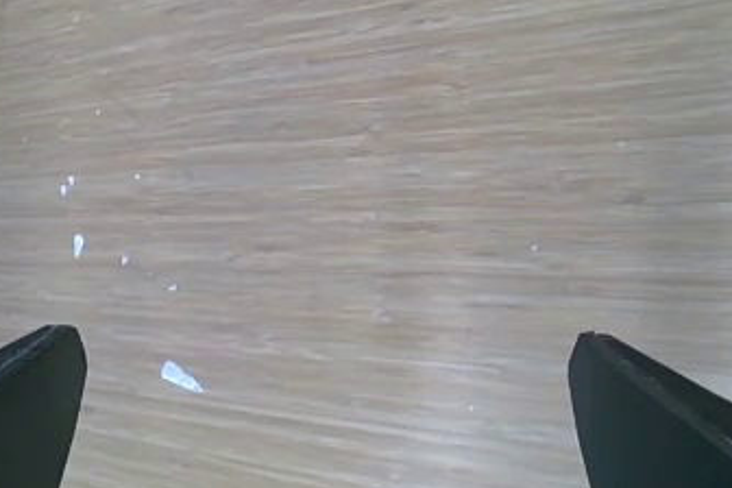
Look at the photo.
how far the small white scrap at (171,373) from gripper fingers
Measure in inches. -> 15.3 inches
